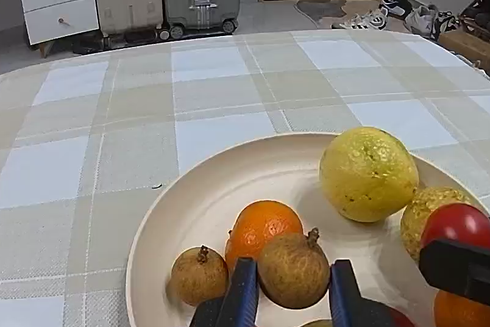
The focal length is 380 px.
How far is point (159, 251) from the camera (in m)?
0.205
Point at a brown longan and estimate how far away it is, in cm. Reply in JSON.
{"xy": [294, 270], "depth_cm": 12.2}
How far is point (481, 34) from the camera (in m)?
1.712
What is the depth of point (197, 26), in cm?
182.1
